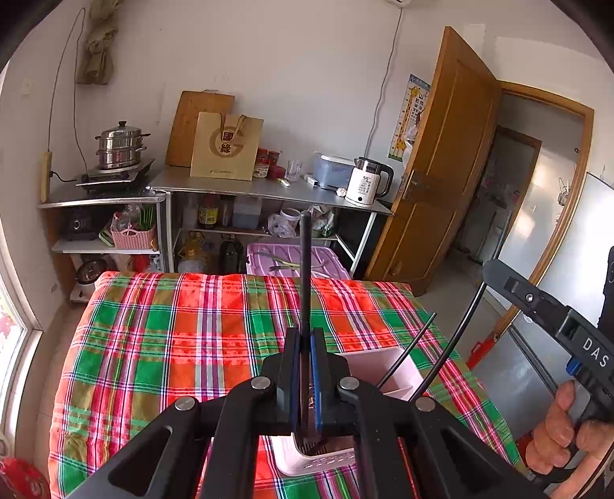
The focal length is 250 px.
Find the distance between the wooden door @ x=439, y=171 and the camera. Answer in a sentence. It's about 1.271 m away.
Between the kettle @ x=367, y=188 and the pink utensil holder @ x=373, y=366, which is at greater depth? Answer in a sentence. That's the kettle.
How much distance separates the camera from the metal shelf @ x=269, y=191? Answer in a sentence. It's roughly 1.088 m from the lens.
Depth estimate for the steamer pot @ x=120, y=145, please. Tell me briefly. Around 0.812 m.
Which of the plaid cloth @ x=170, y=342 or the black chopstick @ x=305, y=271 is the shorter distance from the camera? Answer in a sentence. Pretty sure it's the black chopstick.
